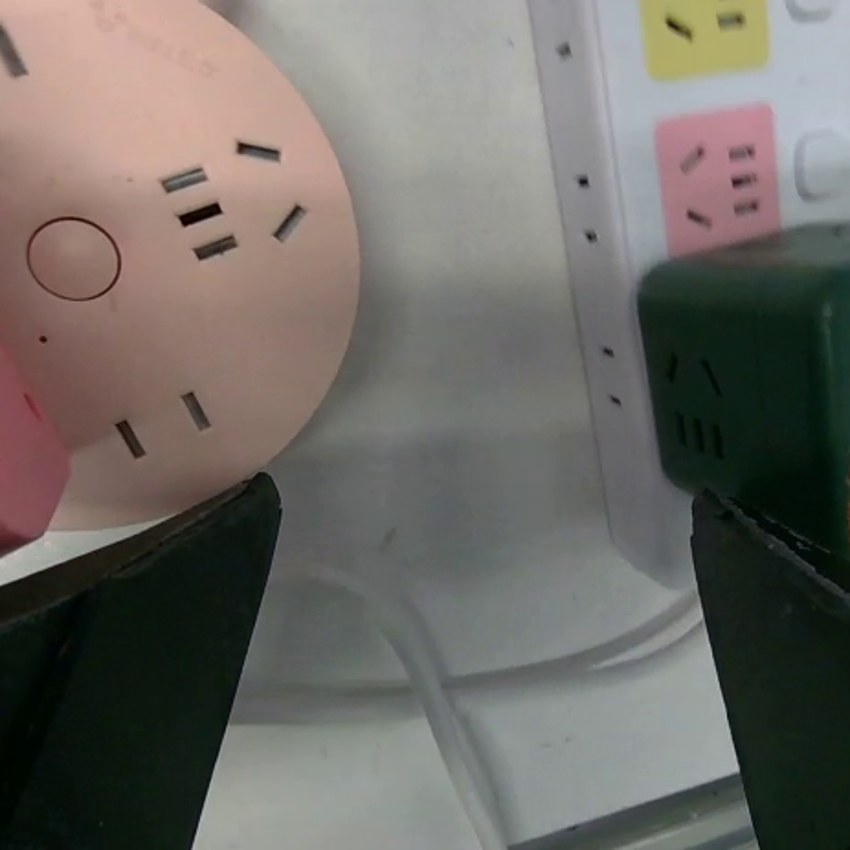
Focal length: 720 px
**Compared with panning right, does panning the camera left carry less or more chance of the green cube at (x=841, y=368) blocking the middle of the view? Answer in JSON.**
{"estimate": "less"}

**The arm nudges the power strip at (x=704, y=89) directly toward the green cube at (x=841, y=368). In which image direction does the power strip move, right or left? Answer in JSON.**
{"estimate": "right"}

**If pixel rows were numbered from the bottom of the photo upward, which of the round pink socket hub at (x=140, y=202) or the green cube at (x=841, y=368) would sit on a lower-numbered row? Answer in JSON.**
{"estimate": "the green cube"}

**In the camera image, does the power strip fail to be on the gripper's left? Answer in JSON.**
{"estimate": "yes"}

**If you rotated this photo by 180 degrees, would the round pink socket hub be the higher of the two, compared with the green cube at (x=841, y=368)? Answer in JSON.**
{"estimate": "no"}

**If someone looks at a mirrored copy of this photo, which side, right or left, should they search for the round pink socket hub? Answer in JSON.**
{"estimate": "right"}

